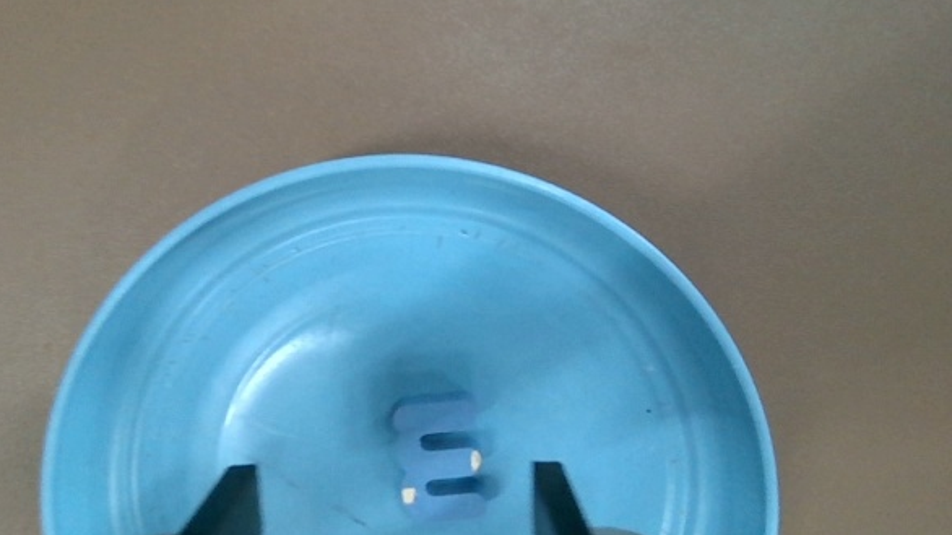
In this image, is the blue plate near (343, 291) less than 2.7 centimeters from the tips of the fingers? nope
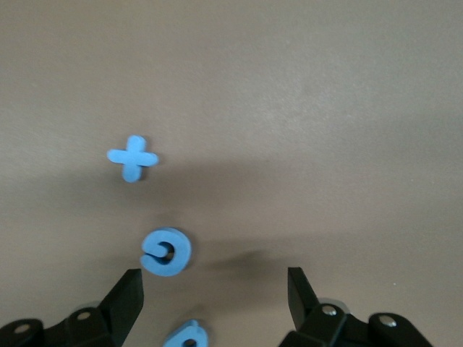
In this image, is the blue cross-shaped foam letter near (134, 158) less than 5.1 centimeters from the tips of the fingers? nope
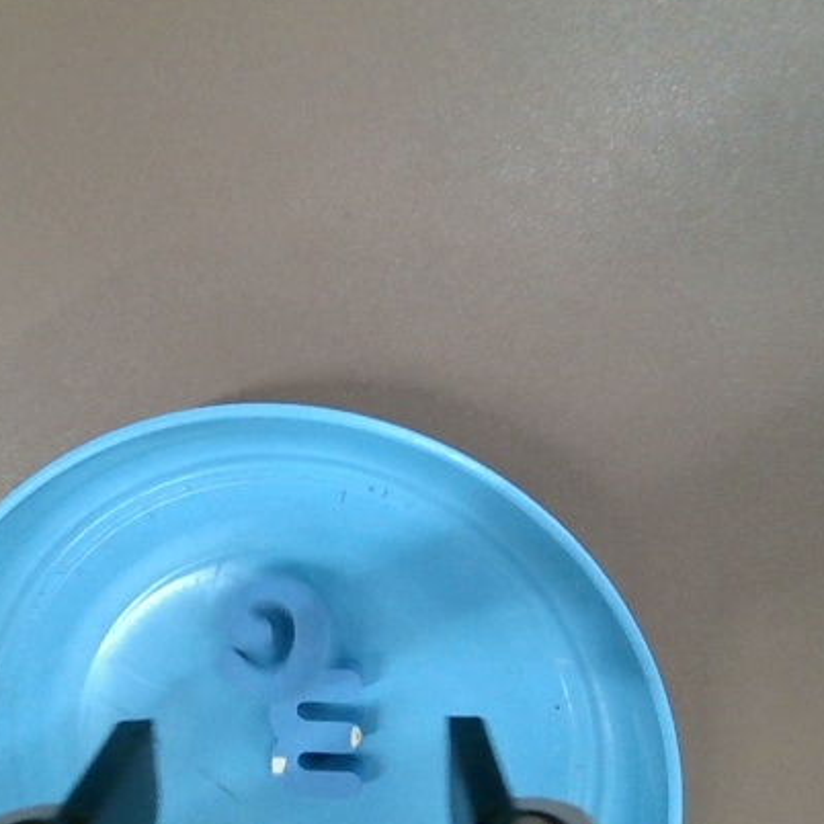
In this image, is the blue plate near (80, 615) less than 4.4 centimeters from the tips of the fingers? nope
